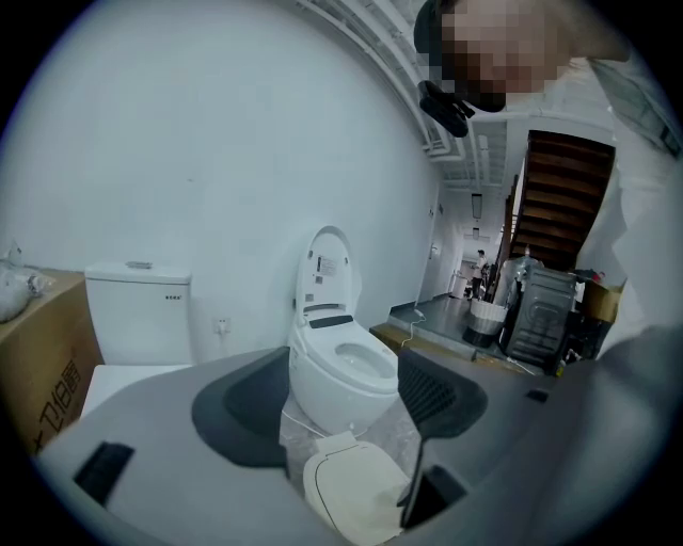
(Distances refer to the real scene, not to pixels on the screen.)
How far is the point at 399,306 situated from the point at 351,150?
5.820 feet

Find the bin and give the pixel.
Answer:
(358, 496)

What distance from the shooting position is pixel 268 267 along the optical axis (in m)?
0.739

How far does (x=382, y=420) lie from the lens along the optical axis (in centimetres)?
72.9

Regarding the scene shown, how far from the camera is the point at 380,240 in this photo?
53.78 inches

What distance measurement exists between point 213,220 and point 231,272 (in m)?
0.231

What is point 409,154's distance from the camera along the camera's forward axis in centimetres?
148.0

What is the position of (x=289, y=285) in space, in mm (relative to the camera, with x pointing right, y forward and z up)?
(-291, 842, -66)

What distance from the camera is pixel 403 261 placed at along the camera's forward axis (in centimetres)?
179.4

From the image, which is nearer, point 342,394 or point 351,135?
point 342,394

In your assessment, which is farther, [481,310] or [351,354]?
[481,310]

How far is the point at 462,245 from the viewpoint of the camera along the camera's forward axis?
446.9 centimetres

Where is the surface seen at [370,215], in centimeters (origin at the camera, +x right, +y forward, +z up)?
(21.2, 121.3, 44.9)

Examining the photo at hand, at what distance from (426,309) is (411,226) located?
1.348m

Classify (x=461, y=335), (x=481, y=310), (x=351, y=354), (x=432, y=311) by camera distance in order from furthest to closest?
(x=432, y=311)
(x=461, y=335)
(x=481, y=310)
(x=351, y=354)

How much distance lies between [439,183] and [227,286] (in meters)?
3.210

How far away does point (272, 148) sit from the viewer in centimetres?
61.0

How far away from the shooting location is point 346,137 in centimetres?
87.7
